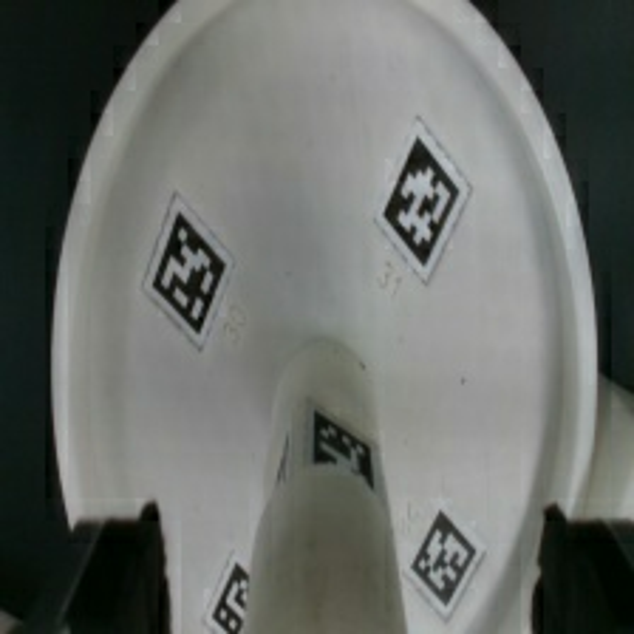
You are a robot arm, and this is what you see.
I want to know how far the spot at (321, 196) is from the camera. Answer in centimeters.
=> ~16.4 centimeters
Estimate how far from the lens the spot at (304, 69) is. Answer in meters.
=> ~0.155 meters
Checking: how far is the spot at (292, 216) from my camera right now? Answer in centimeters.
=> ~16.5 centimeters
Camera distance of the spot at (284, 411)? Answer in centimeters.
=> ~16.1 centimeters
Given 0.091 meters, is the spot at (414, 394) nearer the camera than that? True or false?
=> false
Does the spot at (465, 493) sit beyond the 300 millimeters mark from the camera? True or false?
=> false
